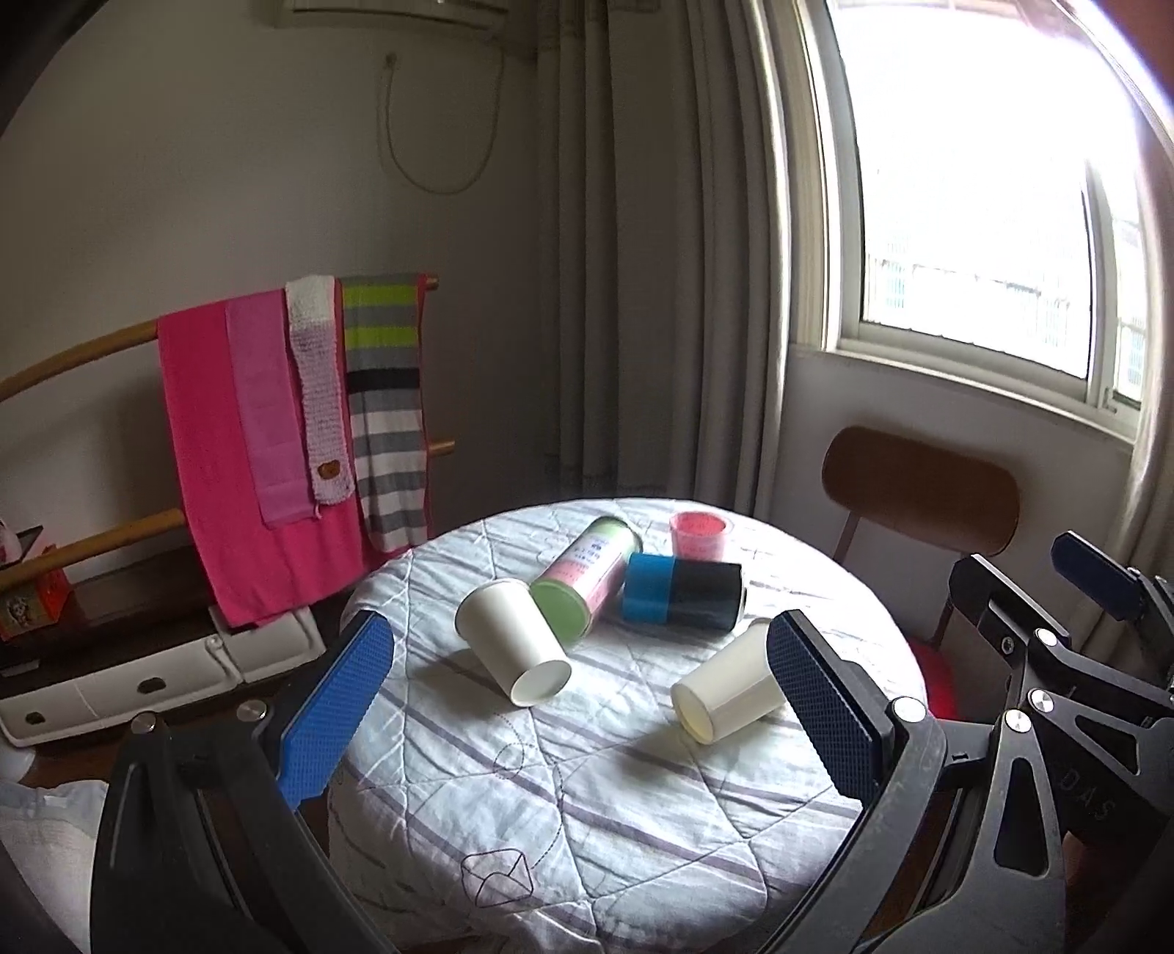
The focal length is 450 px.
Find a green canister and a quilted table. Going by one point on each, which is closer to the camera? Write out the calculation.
Green canister: at (584, 584), depth ~ 38.9 cm
Quilted table: at (588, 808), depth ~ 23.5 cm
Compare the depths: 23.5 < 38.9
Closer to the camera: quilted table
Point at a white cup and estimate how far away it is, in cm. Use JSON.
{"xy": [514, 646], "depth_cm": 31.7}
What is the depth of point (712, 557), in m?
0.454
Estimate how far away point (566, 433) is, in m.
1.494
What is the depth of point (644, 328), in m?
1.179
